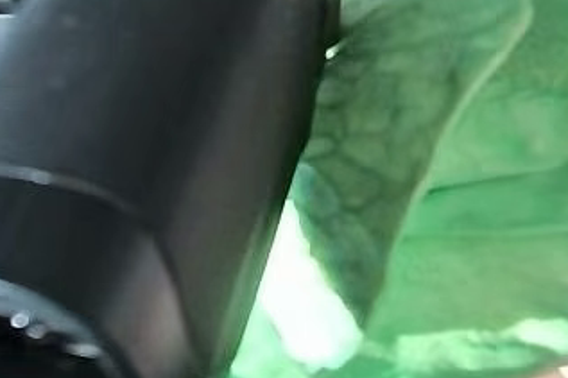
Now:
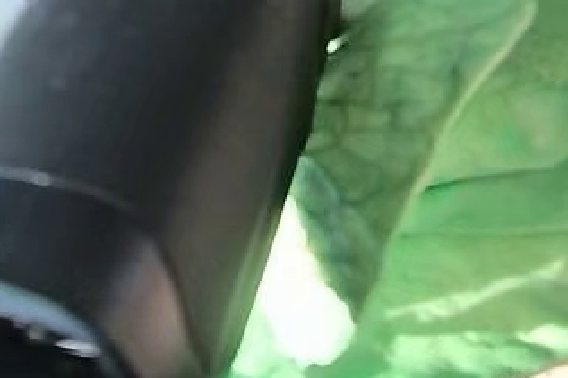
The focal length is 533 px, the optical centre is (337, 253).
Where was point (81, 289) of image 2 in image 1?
on the gripper
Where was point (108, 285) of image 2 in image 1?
on the gripper
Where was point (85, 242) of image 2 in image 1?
on the gripper
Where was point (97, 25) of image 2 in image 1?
on the gripper
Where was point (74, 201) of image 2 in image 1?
on the gripper
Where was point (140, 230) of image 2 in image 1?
on the gripper
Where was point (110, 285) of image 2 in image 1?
on the gripper
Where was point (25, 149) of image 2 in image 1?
on the gripper
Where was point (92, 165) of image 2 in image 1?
on the gripper
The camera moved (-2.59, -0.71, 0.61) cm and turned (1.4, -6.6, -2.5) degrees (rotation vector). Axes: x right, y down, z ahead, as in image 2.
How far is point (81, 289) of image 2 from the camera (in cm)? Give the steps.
In image 1: it moves with the camera, so can't triangulate
Depth by eye ≈ 4.9 cm
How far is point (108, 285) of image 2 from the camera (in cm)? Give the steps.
In image 1: it moves with the camera, so can't triangulate
Depth by eye ≈ 5.0 cm
